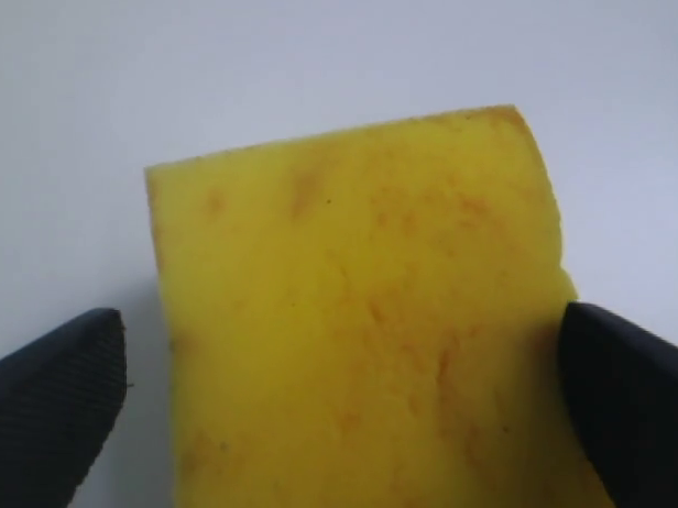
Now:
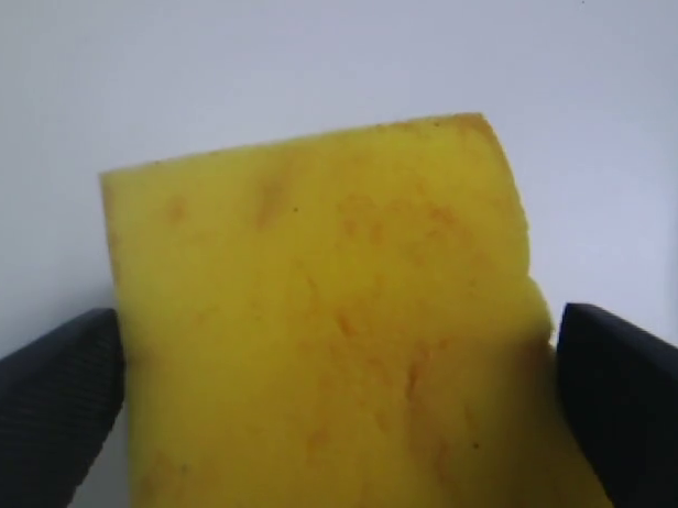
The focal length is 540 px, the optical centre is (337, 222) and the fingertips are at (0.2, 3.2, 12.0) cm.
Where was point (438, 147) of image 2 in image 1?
[470, 140]
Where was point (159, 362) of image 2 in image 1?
[199, 346]
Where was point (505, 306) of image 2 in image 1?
[537, 295]
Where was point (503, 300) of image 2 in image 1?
[534, 289]
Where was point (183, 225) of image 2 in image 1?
[221, 217]
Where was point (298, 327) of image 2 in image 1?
[332, 314]
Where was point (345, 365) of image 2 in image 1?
[377, 352]
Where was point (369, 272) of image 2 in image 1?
[400, 262]
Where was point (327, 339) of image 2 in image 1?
[359, 326]
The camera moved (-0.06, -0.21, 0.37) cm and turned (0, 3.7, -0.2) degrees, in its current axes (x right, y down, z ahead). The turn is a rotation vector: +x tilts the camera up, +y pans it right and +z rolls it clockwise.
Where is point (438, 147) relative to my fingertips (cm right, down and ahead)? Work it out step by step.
In image 1: (470, 140)
Lens distortion: small
With the camera's turn undone = (470, 140) rotated by (0, -3.7, 0.2) degrees = (434, 142)
Parallax in y = 142 - 147 = -5 px, too small to triangulate
Estimated depth ≈ 14.1 cm
Right of the camera = (x - centre x) × depth / focal length = (438 - 337) × 14.1 / 540 = 2.6 cm
Down from the camera = (y - centre y) × depth / focal length = (147 - 222) × 14.1 / 540 = -2.0 cm
From the fingertips = (right, down, depth) - fingertips = (2.6, -2.0, 14.1) - (0.2, 3.2, 12.0) = (2.4, -5.2, 2.1) cm
Between the fingers? no
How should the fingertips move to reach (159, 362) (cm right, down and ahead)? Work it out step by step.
In image 1: (199, 346)
Lens distortion: small
With the camera's turn undone = (199, 346) rotated by (0, -3.7, 0.2) degrees = (161, 348)
Parallax in y = 348 - 362 = -14 px
Pixels from centre = 348 - 222 = 126 px
Depth = (focal length × move down - pixels from centre × move ahead) / parallax = (540 × (-0.21) - 126 × 0.37) / (-14) = (-113.4 - 46.62) / (-14) = -160.02 / (-14) = 11.4 cm
Right of the camera = (x - centre x) × depth / focal length = (159 - 337) × 11.4 / 540 = -3.8 cm
Down from the camera = (y - centre y) × depth / focal length = (362 - 222) × 11.4 / 540 = 3.0 cm
From the fingertips = (right, down, depth) - fingertips = (-3.8, 3.0, 11.4) - (0.2, 3.2, 12.0) = (-4.0, -0.2, -0.6) cm
Between the fingers? maybe
